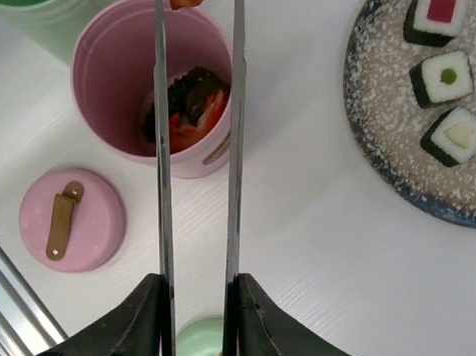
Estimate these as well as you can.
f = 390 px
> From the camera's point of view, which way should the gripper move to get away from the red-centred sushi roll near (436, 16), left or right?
left
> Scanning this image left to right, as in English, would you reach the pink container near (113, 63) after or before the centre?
before
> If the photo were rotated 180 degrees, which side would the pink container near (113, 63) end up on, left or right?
right
